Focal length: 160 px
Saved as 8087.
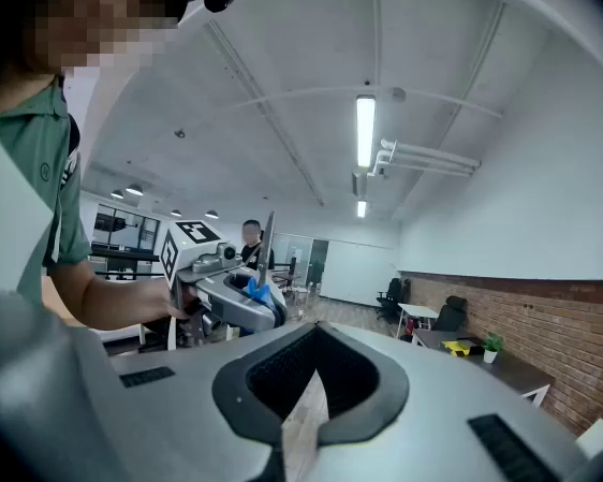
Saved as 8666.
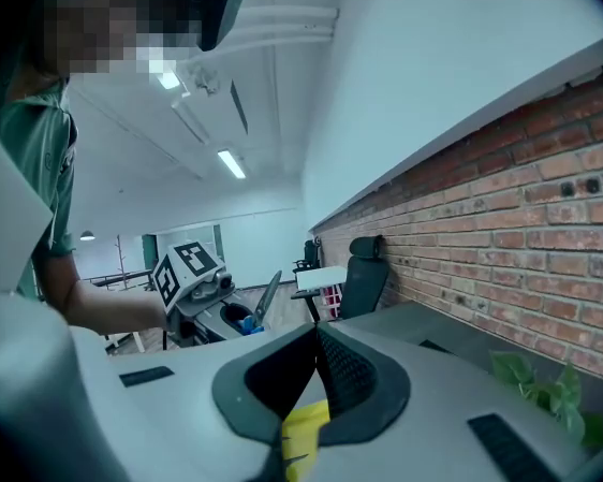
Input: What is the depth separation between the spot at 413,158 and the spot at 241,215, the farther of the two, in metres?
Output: About 3.66 m.
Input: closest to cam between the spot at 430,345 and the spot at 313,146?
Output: The spot at 430,345.
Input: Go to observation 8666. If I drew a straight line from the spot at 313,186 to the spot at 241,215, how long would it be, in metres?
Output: About 2.46 m.
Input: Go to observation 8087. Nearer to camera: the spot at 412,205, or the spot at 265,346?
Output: The spot at 265,346.
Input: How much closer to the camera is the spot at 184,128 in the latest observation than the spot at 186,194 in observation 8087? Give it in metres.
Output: 3.62 m.
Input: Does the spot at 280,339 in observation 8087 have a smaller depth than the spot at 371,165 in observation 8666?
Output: Yes.
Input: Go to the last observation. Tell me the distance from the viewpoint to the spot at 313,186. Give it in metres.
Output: About 2.41 m.
